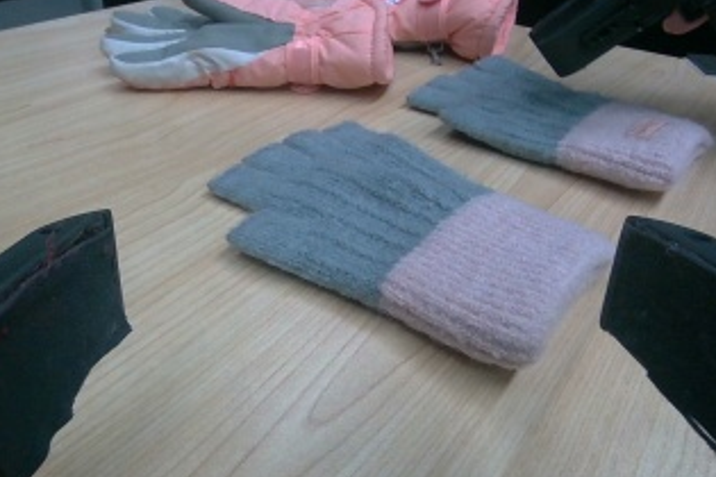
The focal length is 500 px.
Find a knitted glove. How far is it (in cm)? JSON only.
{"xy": [564, 126], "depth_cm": 26.7}
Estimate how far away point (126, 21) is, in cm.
37.0
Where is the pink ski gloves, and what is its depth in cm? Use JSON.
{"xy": [369, 10], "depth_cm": 32.5}
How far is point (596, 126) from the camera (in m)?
0.262
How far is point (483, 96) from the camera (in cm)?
30.2
